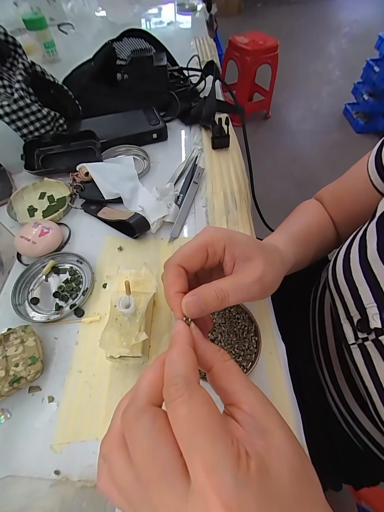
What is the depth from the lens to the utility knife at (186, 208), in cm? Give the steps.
Edge pixels: (200, 166), (172, 241)
Physical size across the line of sight ≈ 11.0 cm
Size in the image = √((200 − 172)² + (241 − 166)²) = 80 px
Focal length ≈ 220 px
Distance from the camera = focal length × physical size / size in the image = 220 × 11.0 / 80 = 30.2 cm
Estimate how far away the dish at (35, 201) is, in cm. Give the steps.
Edge pixels: (7, 201), (69, 201)
Physical size across the line of sight ≈ 8.4 cm
Size in the image = 69 − 7 = 62 px
Distance from the camera = focal length × physical size / size in the image = 220 × 8.4 / 62 = 29.8 cm
